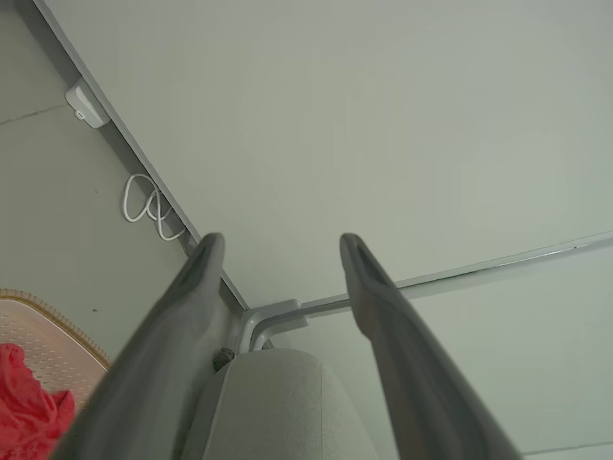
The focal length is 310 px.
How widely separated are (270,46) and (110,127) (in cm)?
45.7

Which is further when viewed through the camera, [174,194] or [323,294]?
[323,294]

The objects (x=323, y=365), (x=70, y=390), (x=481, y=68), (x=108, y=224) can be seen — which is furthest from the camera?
(x=323, y=365)

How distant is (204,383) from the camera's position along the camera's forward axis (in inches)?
30.81

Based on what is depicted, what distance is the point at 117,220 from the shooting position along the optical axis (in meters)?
0.677

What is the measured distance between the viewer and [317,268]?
0.882 m

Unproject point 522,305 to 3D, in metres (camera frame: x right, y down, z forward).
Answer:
(0.611, 0.215, 0.903)

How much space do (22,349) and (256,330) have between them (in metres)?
0.699

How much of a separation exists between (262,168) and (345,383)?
89.1 cm

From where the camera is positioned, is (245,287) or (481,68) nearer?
(481,68)

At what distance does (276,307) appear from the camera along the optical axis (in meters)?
0.977

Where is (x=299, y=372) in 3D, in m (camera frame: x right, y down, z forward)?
(-0.015, 0.304, 0.670)

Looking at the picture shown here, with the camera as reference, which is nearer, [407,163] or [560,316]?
[407,163]

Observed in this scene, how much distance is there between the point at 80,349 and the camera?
1.257 ft

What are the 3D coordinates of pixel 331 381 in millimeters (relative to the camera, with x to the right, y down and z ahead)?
(53, 331, 692)

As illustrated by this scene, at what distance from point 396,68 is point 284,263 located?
0.549 meters

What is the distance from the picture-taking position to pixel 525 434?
1287 millimetres

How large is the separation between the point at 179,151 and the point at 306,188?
0.308m

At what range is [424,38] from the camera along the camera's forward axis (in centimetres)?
55.9

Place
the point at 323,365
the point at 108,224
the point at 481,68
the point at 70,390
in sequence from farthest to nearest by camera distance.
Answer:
the point at 323,365
the point at 108,224
the point at 481,68
the point at 70,390

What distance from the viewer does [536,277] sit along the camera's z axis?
2.774 ft

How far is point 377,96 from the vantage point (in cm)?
61.8

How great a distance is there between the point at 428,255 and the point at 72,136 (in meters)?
0.886
